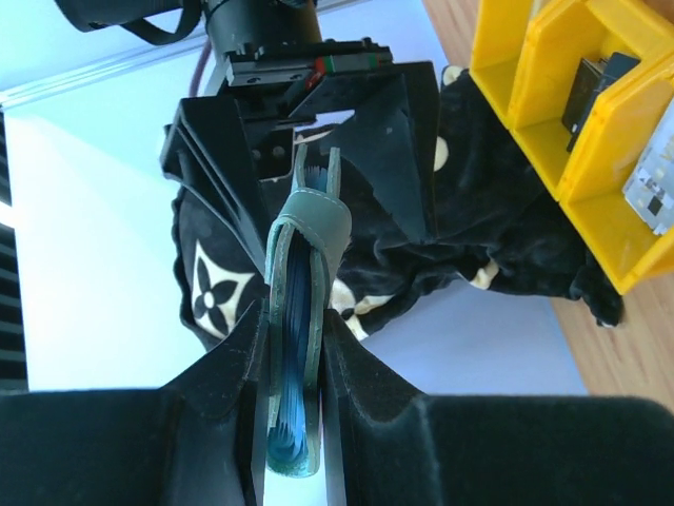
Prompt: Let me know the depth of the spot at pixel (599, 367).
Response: 67.5cm

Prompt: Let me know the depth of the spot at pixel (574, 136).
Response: 52.5cm

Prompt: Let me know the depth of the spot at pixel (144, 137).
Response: 91.7cm

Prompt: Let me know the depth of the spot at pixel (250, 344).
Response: 10.6cm

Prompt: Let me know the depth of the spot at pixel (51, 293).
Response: 85.8cm

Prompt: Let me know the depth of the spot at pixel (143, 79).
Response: 94.4cm

